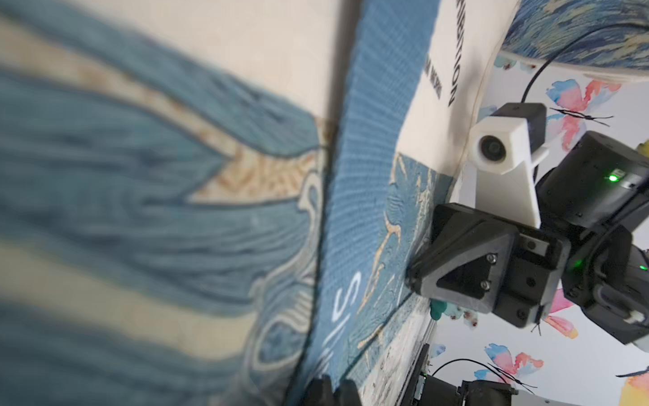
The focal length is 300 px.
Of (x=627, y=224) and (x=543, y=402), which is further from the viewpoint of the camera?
(x=543, y=402)

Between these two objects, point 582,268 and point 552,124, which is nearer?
point 582,268

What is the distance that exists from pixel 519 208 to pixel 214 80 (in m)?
0.23

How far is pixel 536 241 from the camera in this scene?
20.4 centimetres

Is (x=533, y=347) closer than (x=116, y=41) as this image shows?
No

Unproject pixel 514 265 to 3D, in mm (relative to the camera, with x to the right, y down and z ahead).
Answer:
(134, 42, 212)

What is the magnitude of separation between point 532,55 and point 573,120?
15.43 inches

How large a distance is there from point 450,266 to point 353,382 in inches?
5.23

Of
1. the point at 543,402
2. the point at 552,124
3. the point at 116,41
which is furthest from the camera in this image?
the point at 552,124

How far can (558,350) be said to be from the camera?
25.64 inches

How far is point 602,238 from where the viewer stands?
23.2cm

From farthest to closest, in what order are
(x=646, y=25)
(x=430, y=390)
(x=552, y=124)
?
1. (x=552, y=124)
2. (x=430, y=390)
3. (x=646, y=25)

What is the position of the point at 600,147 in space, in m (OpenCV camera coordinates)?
(0.198, -0.037, 0.218)

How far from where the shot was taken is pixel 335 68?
0.06 m

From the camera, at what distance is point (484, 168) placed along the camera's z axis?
20.5 cm

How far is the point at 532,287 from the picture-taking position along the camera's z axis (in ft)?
0.68

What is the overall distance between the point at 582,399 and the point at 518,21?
74.0 cm

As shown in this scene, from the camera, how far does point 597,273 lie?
0.785ft

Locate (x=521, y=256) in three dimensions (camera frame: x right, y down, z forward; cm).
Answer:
(13.9, 3.5, 21.2)

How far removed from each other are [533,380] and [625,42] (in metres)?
0.68

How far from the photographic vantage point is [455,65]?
0.17 meters

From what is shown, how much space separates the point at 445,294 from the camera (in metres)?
0.21

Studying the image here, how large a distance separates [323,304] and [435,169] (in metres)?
0.14
